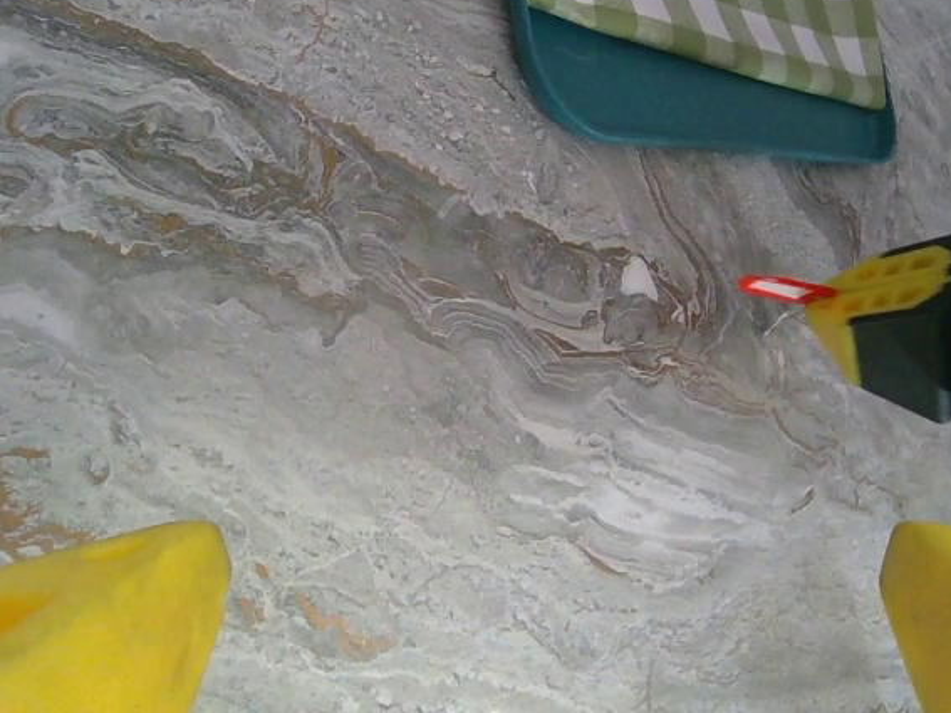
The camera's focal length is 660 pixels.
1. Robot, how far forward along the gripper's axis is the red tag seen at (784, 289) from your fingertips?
I'd say 20.4 centimetres.
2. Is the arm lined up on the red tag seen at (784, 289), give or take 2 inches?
no
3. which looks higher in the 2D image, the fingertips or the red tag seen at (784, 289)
In the 2D image, the red tag seen at (784, 289) appears higher than the fingertips.
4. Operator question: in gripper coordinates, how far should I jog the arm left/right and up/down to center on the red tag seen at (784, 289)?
You'd move 10.4 centimetres to the right and 4.7 centimetres down.
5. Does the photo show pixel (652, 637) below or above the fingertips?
Pixel (652, 637) appears below the fingertips in the photo.
